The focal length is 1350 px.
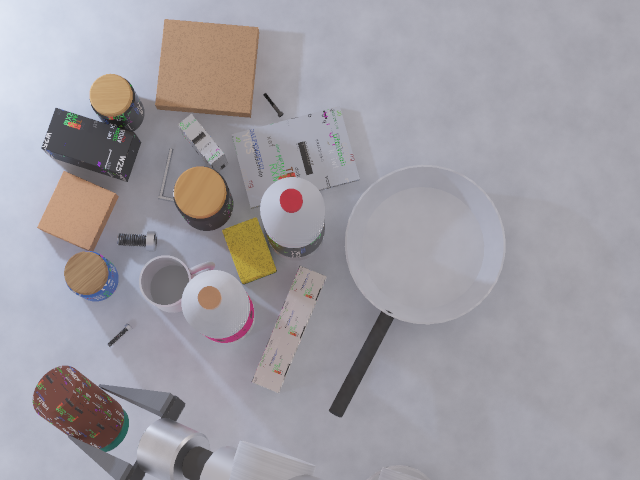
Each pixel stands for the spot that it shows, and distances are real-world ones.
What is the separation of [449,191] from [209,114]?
38.8cm

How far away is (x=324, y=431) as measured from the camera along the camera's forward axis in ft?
6.614

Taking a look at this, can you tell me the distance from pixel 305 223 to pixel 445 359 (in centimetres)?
37.3

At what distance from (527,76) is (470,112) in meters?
0.106

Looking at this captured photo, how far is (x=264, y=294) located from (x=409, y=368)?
24.6cm

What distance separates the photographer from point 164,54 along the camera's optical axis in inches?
81.05

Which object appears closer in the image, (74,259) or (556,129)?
(74,259)

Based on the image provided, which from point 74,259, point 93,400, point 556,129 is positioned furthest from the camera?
point 556,129

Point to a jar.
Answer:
(91, 276)

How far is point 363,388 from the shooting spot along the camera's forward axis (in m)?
2.024

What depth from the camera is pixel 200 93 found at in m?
2.051

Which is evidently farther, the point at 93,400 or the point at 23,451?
the point at 23,451

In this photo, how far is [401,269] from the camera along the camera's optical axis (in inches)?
80.43

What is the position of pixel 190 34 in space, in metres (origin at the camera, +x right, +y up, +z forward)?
(-0.198, 0.315, 2.063)

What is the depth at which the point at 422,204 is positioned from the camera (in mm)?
2056

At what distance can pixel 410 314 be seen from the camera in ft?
6.597

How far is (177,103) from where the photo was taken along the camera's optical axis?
6.722 ft

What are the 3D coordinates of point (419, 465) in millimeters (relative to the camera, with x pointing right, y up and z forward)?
(148, -336, 2009)
